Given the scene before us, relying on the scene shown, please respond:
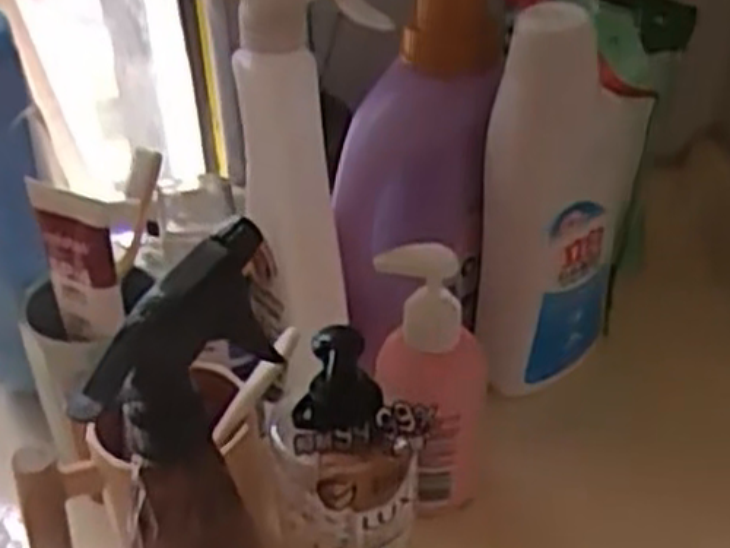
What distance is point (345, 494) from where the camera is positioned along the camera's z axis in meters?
0.497

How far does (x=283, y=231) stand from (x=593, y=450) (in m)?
0.241

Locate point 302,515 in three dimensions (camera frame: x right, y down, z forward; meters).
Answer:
(-0.030, 0.116, 0.514)

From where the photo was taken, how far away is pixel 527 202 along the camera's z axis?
62.3cm

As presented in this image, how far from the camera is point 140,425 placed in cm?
38.9

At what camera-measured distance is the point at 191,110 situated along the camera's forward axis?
3.357 ft

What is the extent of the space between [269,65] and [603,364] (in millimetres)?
320

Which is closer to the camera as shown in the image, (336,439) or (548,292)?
(336,439)

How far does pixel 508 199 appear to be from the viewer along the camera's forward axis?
0.628 meters

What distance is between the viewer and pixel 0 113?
24.56 inches

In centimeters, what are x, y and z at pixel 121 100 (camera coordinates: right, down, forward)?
(-22.5, -16.0, 104.0)

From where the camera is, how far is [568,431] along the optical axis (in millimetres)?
678

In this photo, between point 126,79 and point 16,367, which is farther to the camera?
point 126,79

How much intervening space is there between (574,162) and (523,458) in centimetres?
18.1

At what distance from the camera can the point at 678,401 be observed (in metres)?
0.697

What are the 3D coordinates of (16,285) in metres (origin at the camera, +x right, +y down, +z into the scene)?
(-0.200, 0.008, 0.637)

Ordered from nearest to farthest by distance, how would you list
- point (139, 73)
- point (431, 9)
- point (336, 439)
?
point (336, 439) < point (431, 9) < point (139, 73)

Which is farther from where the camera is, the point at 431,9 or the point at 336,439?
the point at 431,9

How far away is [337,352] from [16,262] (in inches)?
9.29

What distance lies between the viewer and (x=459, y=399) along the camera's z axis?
58.2cm

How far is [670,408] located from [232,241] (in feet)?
1.333

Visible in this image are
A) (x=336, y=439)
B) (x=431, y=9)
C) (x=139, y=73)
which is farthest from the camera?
(x=139, y=73)

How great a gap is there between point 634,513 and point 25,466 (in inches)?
13.82
